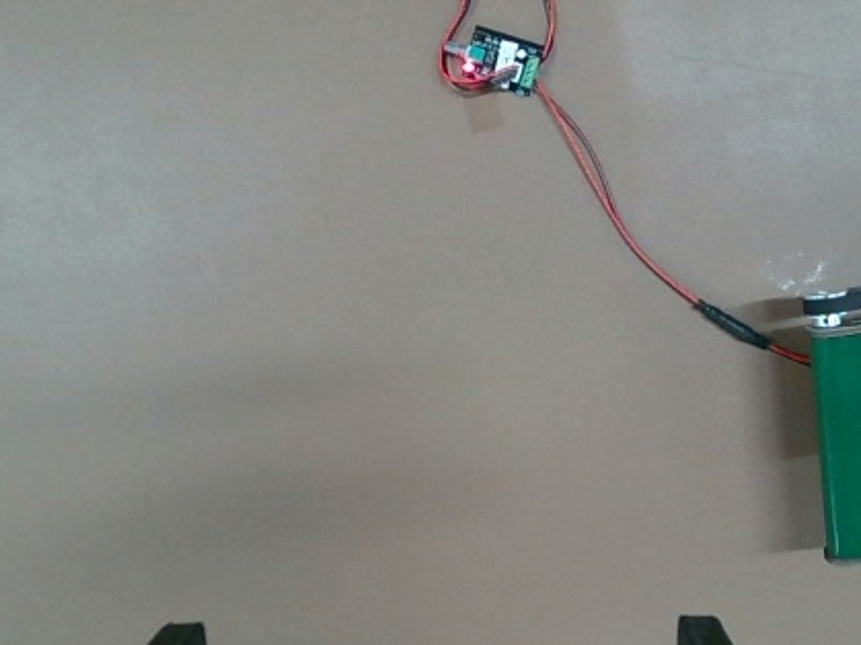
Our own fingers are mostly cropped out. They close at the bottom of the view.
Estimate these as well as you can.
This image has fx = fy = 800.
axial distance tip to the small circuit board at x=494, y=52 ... 39.1 cm
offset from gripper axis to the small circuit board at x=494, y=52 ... right: 0.7 cm / up: 22.1 cm
